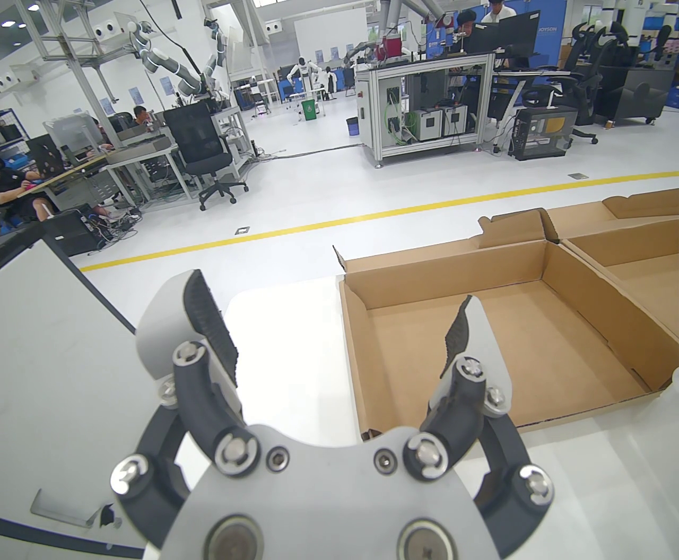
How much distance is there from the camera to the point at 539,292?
370mm

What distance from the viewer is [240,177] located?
127.03 inches

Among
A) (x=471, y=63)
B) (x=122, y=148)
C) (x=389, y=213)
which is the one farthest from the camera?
(x=122, y=148)

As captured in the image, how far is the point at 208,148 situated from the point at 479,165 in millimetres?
2869

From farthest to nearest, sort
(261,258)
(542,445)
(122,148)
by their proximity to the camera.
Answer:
(122,148), (261,258), (542,445)

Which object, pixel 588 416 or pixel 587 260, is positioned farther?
pixel 587 260

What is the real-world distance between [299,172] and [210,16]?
2.48 meters

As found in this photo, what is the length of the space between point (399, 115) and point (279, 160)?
6.128 feet

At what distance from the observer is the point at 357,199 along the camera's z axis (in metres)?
2.37

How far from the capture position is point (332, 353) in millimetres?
370

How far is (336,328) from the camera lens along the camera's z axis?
40.5 centimetres

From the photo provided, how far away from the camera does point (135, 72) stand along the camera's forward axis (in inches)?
135.37

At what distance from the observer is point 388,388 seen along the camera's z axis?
0.30 m

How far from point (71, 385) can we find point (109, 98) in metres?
4.93

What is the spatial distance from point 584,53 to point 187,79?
4765mm

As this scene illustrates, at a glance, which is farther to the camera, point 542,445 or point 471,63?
point 471,63

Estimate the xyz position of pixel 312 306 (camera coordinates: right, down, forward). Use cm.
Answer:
(-3.1, 4.0, 44.6)

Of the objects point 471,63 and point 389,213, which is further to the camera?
point 471,63

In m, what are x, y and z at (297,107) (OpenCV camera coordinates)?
(-0.773, -4.184, 5.896)

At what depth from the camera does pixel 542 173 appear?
2.17 m

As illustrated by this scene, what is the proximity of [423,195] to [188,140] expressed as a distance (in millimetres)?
2529

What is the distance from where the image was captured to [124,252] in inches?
96.38

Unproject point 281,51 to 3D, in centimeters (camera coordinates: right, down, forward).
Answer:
(-112.5, -538.6, 560.3)
